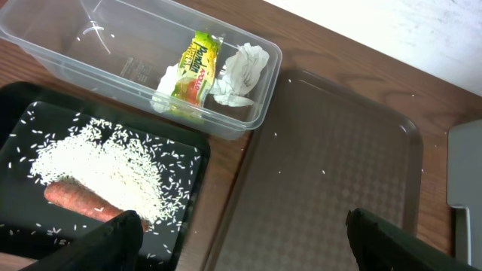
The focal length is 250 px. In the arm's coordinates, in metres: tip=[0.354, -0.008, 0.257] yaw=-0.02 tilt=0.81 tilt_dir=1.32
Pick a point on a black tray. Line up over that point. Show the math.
Black tray: pixel (25, 208)
Going straight down, the gripper lands at: (197, 218)
Gap right in the picture ≈ -0.211 m
Gap up in the picture ≈ 0.010 m
Picture right, in the arm's axes = (cos(yaw), sin(yaw)) = (cos(-0.02), sin(-0.02)) = (1.000, -0.020)
Picture up, in the arm's axes = (-sin(yaw), cos(yaw)) = (0.020, 1.000)
Move = gap right × picture right + gap up × picture up = -0.211 × (1.000, -0.020) + 0.010 × (0.020, 1.000) = (-0.211, 0.014) m
Target = tip + move = (0.354, -0.008) + (-0.211, 0.014) = (0.143, 0.006) m
Length of the move = √((-0.211)² + 0.014²) = 0.211 m
Lined up already (within 0.02 m)? 0.211 ≥ 0.02, so no
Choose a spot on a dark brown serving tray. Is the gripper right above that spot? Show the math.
Dark brown serving tray: pixel (332, 162)
Going straight down, the gripper lands at: (197, 218)
Gap right in the picture ≈ 0.215 m
Gap up in the picture ≈ 0.089 m
Picture right, in the arm's axes = (cos(yaw), sin(yaw)) = (cos(-0.02), sin(-0.02)) = (1.000, -0.020)
Picture up, in the arm's axes = (-sin(yaw), cos(yaw)) = (0.020, 1.000)
Move = gap right × picture right + gap up × picture up = 0.215 × (1.000, -0.020) + 0.089 × (0.020, 1.000) = (0.217, 0.085) m
Target = tip + move = (0.354, -0.008) + (0.217, 0.085) = (0.571, 0.077) m
Length of the move = √(0.217² + 0.085²) = 0.233 m
Lined up (within 0.02 m)? 0.233 ≥ 0.02, so no
